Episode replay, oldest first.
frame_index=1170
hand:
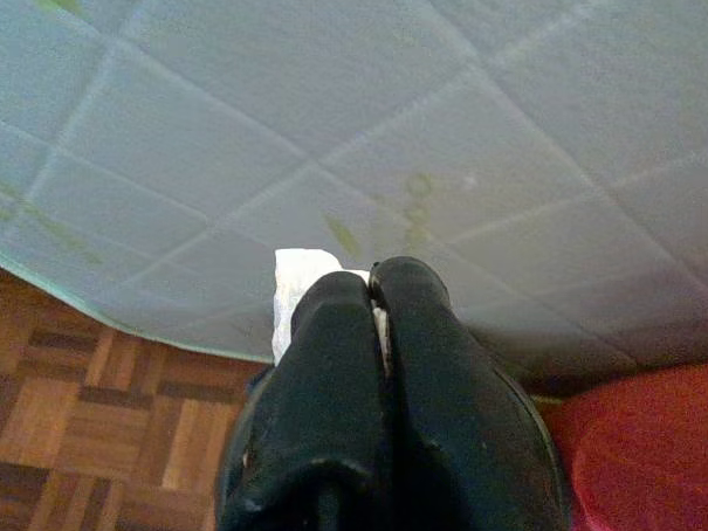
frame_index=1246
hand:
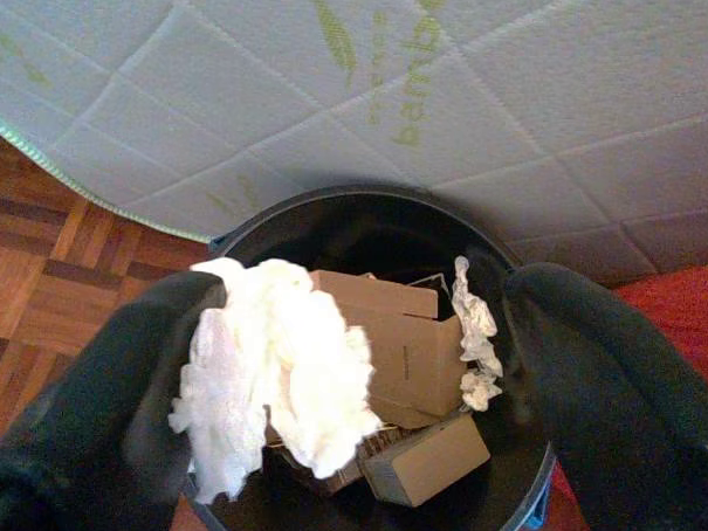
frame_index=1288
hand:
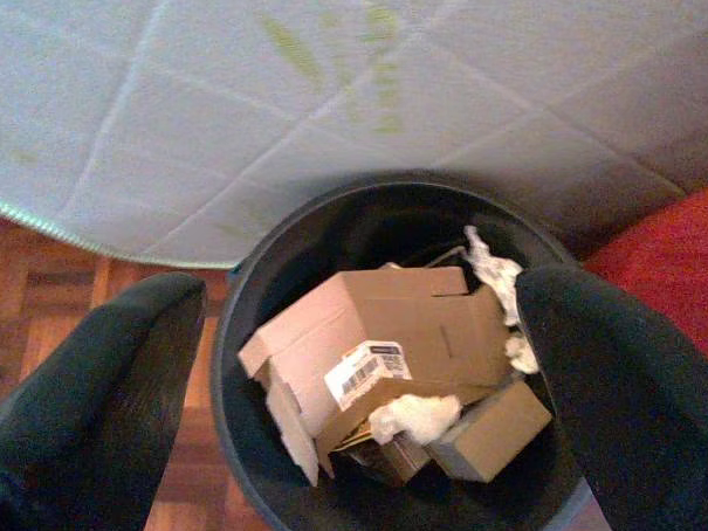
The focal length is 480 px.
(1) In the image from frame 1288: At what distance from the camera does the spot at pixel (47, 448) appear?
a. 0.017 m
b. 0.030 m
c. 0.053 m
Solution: c
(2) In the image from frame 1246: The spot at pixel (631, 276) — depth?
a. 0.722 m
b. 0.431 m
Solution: b
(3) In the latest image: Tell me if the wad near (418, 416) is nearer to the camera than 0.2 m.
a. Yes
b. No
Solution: b
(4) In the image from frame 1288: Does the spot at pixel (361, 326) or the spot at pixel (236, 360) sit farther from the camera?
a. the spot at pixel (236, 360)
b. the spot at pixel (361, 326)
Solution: b
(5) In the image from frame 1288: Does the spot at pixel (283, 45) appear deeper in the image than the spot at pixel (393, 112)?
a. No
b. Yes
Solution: a
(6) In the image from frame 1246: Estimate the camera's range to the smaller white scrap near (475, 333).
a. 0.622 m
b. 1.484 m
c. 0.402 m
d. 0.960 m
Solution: c
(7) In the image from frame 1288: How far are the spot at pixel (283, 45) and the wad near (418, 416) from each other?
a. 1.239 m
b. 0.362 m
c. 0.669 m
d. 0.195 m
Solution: b
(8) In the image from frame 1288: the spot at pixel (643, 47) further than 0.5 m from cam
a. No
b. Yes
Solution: a
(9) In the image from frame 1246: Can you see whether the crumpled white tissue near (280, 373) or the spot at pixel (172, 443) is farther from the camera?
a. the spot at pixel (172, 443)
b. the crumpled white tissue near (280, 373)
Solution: b
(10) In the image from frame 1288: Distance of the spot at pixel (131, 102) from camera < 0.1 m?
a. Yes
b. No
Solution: b
